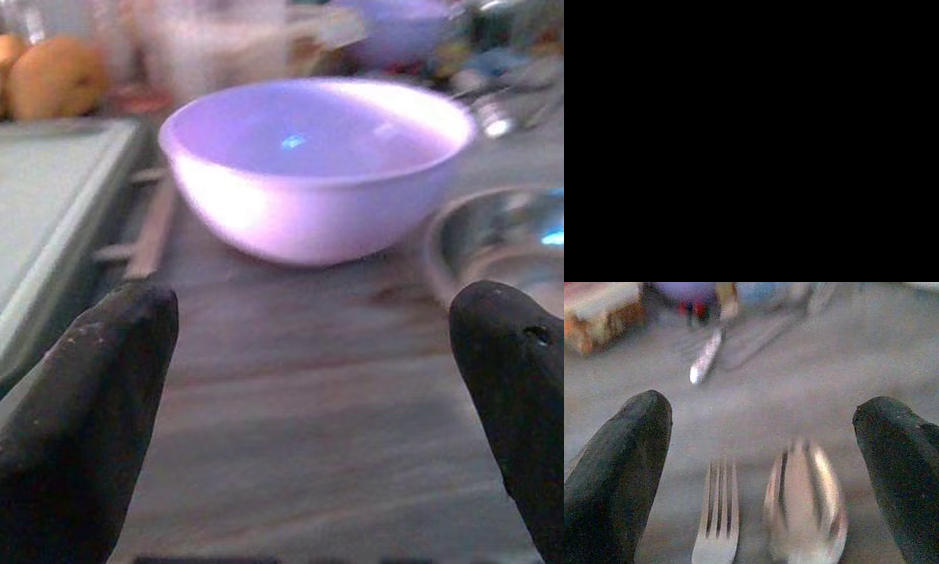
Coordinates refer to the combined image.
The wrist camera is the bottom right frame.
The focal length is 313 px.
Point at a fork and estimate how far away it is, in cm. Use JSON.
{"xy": [716, 533], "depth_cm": 16.0}
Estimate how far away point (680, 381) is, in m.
0.30
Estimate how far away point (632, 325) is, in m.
0.42
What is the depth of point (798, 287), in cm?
39.7
